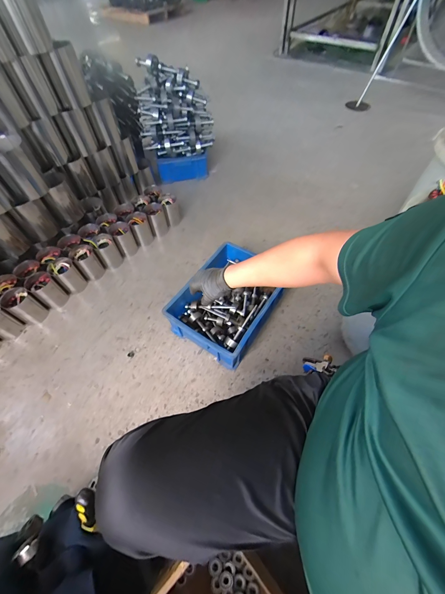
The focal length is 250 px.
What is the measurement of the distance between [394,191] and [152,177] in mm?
1252

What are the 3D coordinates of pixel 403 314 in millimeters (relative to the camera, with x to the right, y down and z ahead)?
(165, 16, 226)

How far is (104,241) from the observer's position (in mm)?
1033

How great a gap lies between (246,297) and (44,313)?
2.566 feet

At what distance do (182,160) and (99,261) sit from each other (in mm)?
715

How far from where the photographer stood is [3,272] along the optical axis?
0.956 metres

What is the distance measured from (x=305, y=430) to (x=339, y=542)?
0.440ft

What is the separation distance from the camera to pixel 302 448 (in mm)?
364

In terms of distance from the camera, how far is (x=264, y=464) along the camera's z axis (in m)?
0.339

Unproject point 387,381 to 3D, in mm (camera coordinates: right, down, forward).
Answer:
(147, 75, 221)

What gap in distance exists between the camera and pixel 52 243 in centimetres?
100.9

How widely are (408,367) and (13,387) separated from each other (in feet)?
3.526

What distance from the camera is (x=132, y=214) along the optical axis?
1088 millimetres

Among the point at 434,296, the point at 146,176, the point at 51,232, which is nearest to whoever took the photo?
the point at 434,296

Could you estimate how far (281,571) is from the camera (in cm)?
62.6

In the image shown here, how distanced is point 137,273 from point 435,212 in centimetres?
109.3

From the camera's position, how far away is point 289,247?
1.550ft

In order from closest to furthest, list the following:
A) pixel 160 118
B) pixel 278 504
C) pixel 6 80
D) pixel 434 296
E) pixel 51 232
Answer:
pixel 434 296 < pixel 278 504 < pixel 6 80 < pixel 51 232 < pixel 160 118

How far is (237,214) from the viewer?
128.8 cm

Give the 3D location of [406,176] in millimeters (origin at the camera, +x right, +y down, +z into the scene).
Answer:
(891, -581, 1199)

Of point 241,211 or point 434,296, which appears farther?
point 241,211

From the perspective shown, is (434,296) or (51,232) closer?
(434,296)
